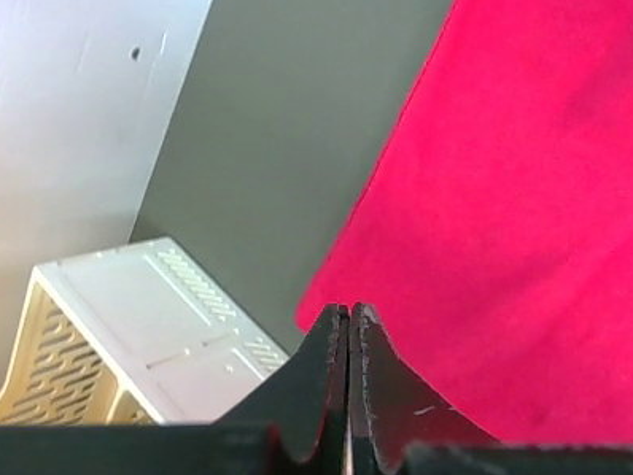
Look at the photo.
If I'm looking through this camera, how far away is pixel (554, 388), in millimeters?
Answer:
255
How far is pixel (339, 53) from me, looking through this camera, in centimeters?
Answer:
29.3
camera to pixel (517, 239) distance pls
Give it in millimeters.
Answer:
251
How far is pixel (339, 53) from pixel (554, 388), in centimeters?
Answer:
17.9
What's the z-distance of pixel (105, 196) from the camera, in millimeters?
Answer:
375
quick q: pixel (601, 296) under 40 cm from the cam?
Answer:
Yes.
